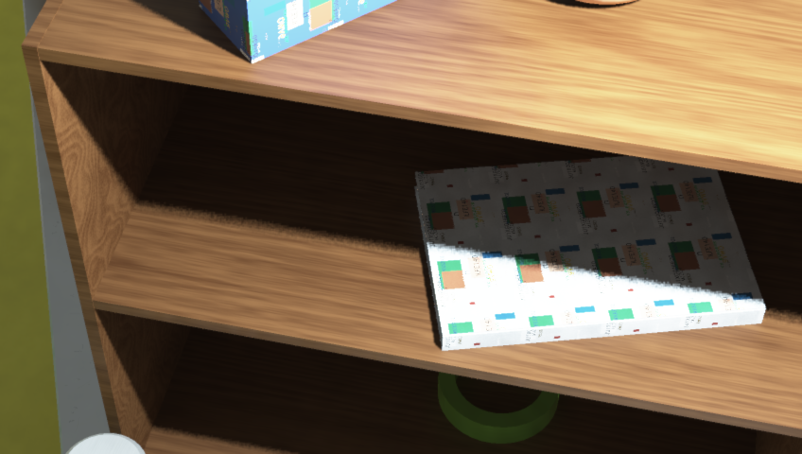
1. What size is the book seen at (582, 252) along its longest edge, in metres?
Maybe 0.226 m.
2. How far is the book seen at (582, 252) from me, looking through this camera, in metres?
Depth: 1.071 m.
